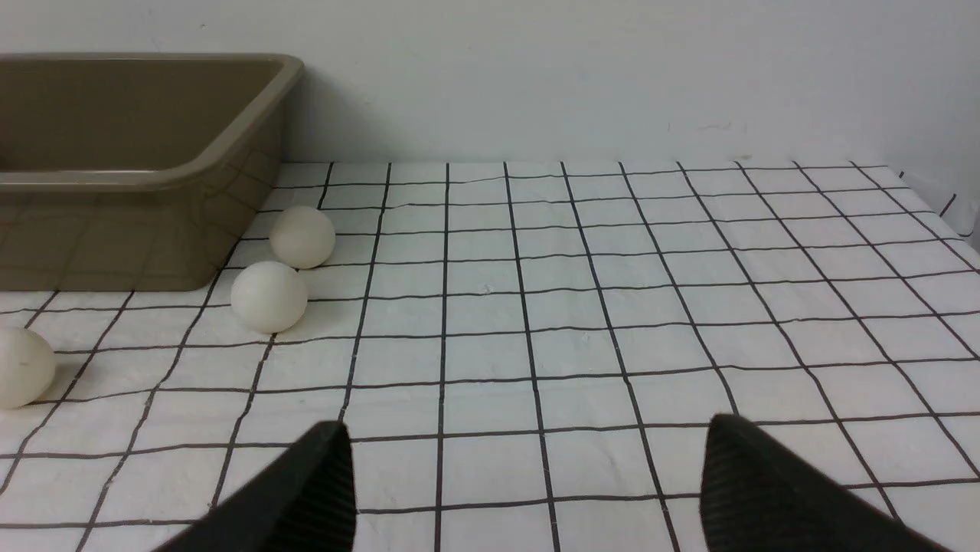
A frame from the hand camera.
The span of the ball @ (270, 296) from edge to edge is 4.0 centimetres.
